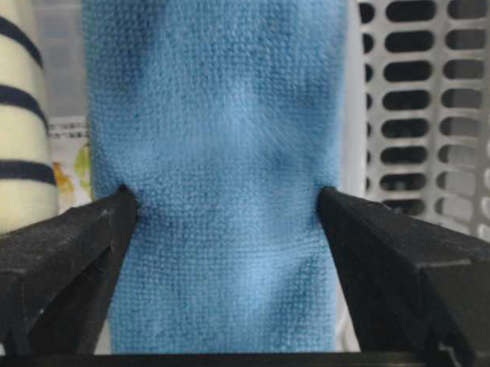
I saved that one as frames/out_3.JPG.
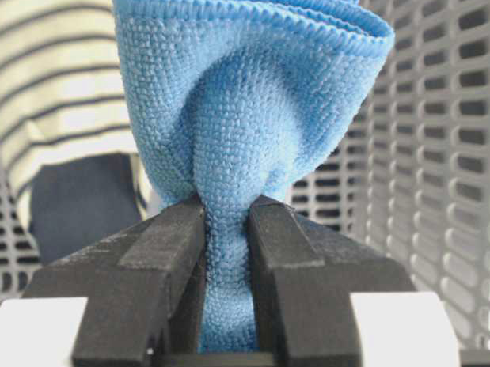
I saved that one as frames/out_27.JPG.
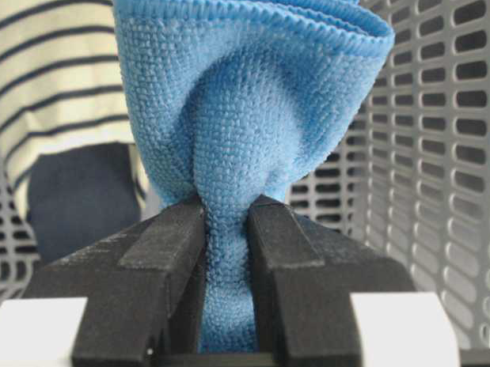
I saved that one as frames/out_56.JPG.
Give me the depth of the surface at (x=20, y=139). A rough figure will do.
About 331 millimeters.
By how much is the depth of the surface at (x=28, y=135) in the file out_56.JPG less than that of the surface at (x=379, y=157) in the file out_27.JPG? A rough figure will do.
82 millimeters.
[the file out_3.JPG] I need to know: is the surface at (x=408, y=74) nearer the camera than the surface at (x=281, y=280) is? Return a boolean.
False
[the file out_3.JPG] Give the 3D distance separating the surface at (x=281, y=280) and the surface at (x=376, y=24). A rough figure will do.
About 135 millimeters.
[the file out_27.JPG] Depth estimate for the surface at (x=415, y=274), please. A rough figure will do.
About 362 millimeters.
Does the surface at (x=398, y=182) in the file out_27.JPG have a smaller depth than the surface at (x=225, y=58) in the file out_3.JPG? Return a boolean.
False
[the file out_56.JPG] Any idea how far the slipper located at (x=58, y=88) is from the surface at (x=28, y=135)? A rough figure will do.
About 38 millimeters.
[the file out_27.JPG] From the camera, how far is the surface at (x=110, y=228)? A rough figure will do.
About 375 millimeters.
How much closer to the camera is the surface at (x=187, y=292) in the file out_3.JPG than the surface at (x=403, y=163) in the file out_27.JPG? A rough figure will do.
211 millimeters.
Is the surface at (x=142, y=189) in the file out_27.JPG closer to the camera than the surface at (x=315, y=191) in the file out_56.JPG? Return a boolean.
True
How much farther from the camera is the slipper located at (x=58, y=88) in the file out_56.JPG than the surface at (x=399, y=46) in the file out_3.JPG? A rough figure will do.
80 millimeters.
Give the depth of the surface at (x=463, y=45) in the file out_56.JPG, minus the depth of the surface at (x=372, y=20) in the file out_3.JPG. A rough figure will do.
71 millimeters.
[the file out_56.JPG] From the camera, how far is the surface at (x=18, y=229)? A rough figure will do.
About 447 millimeters.
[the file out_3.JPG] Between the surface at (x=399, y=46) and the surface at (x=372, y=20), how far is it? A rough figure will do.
About 21 millimeters.
